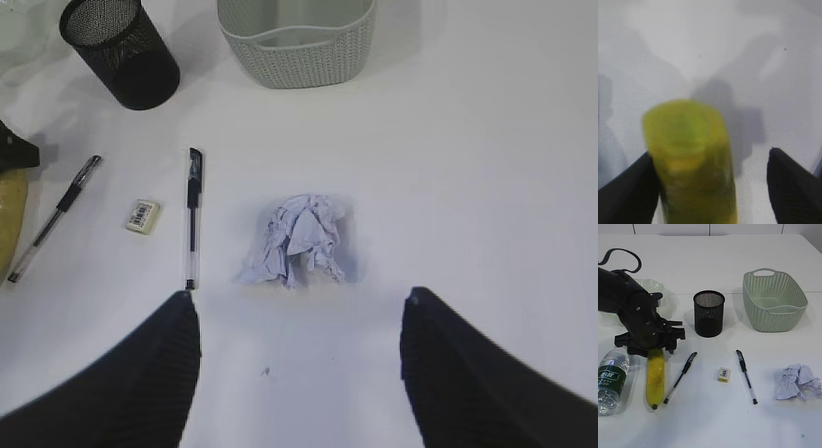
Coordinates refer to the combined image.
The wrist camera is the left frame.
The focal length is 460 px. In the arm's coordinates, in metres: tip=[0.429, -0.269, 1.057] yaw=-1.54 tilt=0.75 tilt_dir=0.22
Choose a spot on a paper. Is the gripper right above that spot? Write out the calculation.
Paper: at (299, 240)
Spot straight below the gripper: (348, 337)
Error right in the image ~ -0.036 m
Error up in the image ~ 0.078 m
Image right, in the arm's axes = (cos(yaw), sin(yaw)) = (cos(-1.54), sin(-1.54)) = (0.031, -1.000)
Image up, in the arm's axes = (-sin(yaw), cos(yaw)) = (1.000, 0.031)
Move = error right * image right + error up * image up = -0.036 * (0.031, -1.000) + 0.078 * (1.000, 0.031) = (0.077, 0.038) m
Target = tip + move = (0.429, -0.269) + (0.077, 0.038) = (0.506, -0.231) m
Length of the move = sqrt(0.077**2 + 0.038**2) = 0.086 m
Lined up (within 0.02 m)? 0.086 >= 0.02, so no
